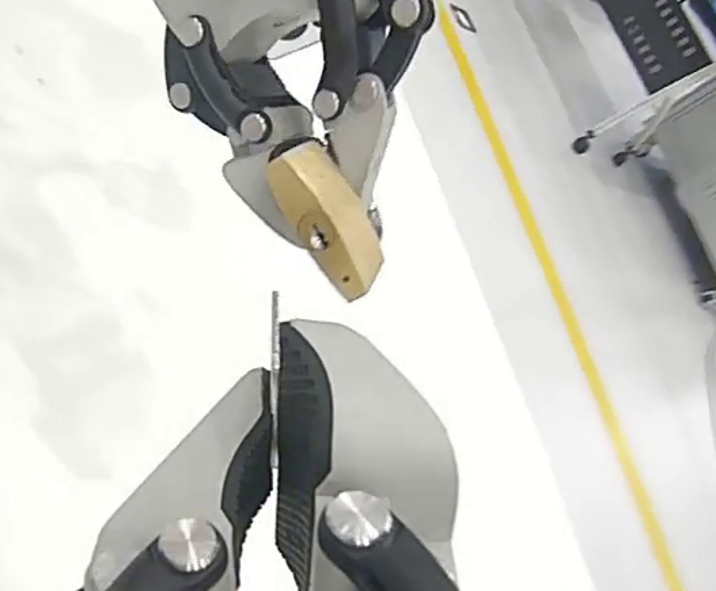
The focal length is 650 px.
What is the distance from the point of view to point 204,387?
1.148ft

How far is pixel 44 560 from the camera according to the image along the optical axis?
0.254 metres

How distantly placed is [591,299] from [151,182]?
7.392 feet

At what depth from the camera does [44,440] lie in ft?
0.913

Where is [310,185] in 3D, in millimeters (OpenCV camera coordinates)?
(-14, -33, 200)

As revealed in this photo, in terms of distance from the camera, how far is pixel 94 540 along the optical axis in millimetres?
272

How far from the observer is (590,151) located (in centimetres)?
306.8

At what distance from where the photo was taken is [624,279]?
2689 mm

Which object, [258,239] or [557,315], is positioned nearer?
[258,239]

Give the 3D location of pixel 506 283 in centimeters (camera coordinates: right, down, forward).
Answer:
(45.4, -3.6, 211.6)

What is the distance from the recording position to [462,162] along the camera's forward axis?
2.282 m

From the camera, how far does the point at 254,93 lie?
21.9cm

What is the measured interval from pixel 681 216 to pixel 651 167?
27.6cm

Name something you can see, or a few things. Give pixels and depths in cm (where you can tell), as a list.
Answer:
- thin key [275, 332]
- padlock [332, 201]: 20.4 cm

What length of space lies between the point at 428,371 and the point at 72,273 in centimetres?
26.1

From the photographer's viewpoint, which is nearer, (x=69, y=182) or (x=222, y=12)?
(x=222, y=12)

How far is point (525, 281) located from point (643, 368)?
0.613 m

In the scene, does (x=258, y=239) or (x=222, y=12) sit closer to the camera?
(x=222, y=12)
